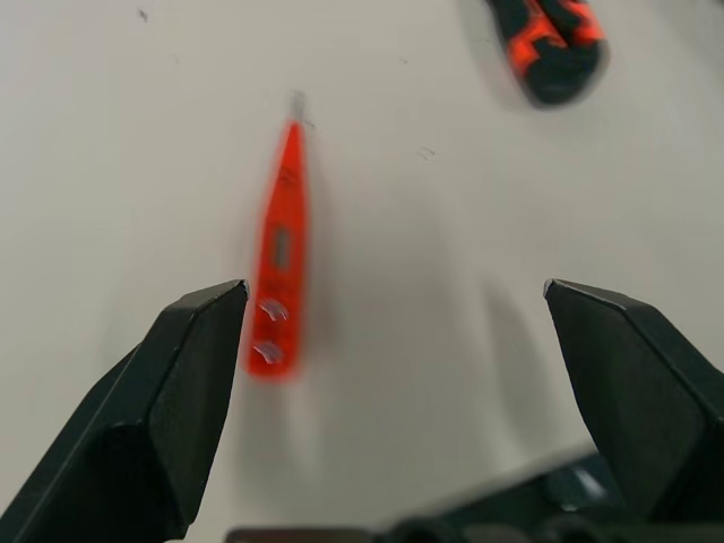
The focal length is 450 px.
What depth does the camera see the point at (488,415) at? Measure in millimetres. No need to be exact.
145
Given the point at (111,345) and the point at (500,85), return the one farther from the camera.
point at (500,85)
Which has the larger depth value, the point at (384,222) or the point at (284,447)?
point at (384,222)
